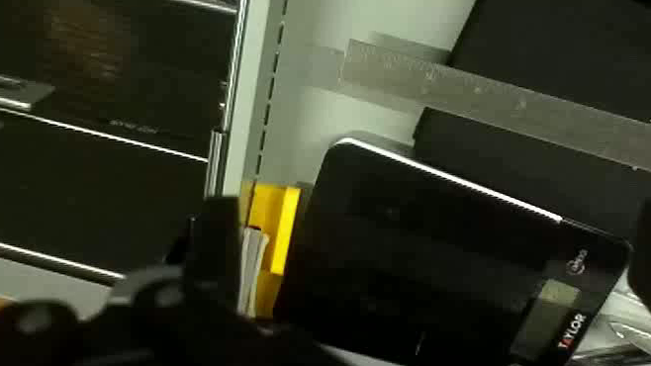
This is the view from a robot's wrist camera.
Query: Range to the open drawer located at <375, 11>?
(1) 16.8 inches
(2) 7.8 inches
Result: 1
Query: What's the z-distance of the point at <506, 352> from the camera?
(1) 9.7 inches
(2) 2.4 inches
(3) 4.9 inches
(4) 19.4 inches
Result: 4
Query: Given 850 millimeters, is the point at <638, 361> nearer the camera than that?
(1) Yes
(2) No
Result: 1
